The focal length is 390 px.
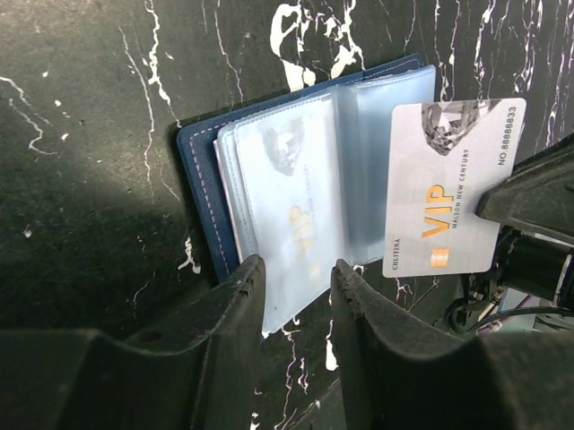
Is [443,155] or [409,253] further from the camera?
[409,253]

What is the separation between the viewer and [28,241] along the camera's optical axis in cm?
11.2

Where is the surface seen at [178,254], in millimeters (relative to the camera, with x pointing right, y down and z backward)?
(-40, 15, -147)

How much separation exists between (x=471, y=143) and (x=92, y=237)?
14.7 cm

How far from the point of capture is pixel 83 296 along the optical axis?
0.415 ft

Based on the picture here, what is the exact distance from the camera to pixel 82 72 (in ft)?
0.367

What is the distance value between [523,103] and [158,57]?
0.138m

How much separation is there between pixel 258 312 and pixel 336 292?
27 millimetres

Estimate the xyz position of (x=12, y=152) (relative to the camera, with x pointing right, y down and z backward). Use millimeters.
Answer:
(-73, -17, -105)

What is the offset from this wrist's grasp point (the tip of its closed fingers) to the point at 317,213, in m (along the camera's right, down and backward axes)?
(0.010, -0.020, -0.029)

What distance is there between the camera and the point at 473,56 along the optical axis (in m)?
0.271

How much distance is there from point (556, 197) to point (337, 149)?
0.317ft

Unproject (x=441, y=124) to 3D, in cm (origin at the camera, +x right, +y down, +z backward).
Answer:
(6.3, -3.7, -15.5)

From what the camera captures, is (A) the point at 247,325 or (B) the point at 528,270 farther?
(B) the point at 528,270

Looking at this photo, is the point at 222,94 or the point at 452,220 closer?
the point at 222,94

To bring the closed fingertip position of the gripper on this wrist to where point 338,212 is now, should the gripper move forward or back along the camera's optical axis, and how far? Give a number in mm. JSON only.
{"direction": "forward", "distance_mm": 41}

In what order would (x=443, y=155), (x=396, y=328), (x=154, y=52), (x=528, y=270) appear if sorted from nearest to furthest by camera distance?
(x=396, y=328), (x=154, y=52), (x=443, y=155), (x=528, y=270)

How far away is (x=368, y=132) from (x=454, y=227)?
5.9 centimetres

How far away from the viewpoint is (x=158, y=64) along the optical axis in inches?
4.94

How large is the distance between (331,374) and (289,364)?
46mm

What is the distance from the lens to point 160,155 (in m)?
0.133

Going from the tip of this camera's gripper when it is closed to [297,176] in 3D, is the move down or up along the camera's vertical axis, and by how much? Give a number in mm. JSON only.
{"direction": "up", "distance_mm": 35}

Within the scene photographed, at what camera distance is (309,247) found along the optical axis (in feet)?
0.590

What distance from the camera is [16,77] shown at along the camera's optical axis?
10.2 cm

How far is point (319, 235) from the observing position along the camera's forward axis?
0.183 m

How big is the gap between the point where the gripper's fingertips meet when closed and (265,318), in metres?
0.036

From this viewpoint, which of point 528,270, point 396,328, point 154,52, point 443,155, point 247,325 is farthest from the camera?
point 528,270
